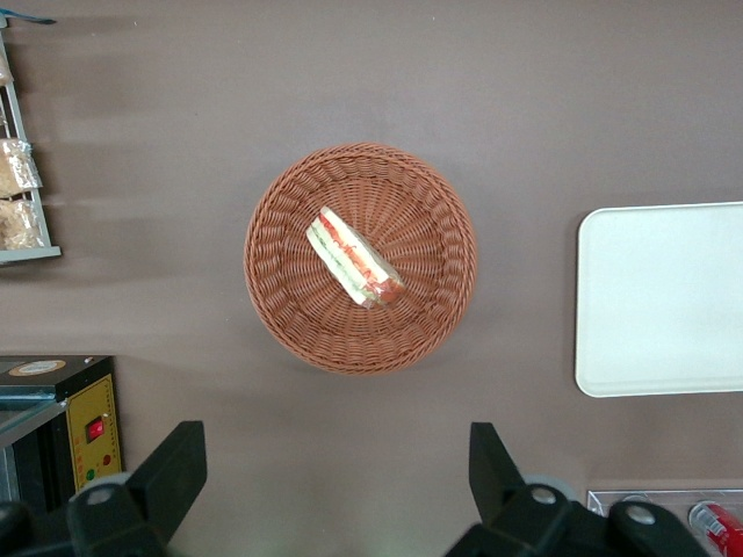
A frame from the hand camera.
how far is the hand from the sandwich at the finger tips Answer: about 0.362 m
